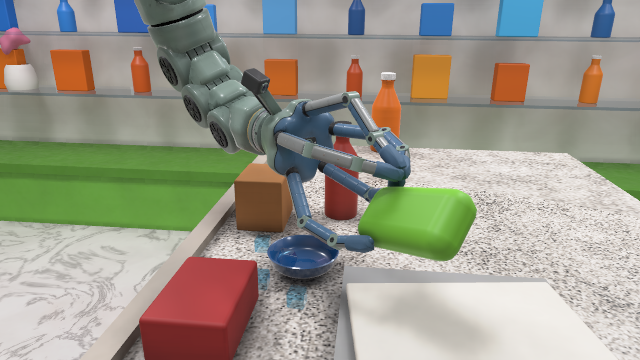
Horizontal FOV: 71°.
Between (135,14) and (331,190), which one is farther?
(135,14)

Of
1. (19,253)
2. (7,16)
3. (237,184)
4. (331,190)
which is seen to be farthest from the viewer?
(7,16)

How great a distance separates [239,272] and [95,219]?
2813mm

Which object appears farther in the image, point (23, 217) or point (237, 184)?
point (23, 217)

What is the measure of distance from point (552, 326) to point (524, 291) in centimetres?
6.2

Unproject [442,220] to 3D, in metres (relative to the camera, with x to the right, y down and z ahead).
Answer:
(0.093, 0.031, 0.339)

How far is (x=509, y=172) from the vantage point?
106.4 centimetres

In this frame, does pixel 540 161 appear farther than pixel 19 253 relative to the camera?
No

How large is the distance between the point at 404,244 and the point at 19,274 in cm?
268.0

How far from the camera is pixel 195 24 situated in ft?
1.912

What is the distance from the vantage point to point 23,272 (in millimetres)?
2419

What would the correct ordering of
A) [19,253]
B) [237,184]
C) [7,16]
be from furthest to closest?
1. [7,16]
2. [19,253]
3. [237,184]

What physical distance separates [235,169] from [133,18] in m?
1.137

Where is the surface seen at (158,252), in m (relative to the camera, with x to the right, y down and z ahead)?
(-0.954, 0.428, 2.642)

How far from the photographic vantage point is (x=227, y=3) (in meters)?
2.931

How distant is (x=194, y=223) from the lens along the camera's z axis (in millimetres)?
2889

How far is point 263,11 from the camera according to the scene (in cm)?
268.4

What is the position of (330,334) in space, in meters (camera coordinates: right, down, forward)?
(0.012, 0.174, 0.503)

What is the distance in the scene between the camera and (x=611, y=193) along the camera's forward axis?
0.935 m

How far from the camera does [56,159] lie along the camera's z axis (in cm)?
296.6

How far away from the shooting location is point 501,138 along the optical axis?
302.1cm

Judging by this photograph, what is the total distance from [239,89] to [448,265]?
1.271ft

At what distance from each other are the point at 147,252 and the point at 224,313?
2397 millimetres
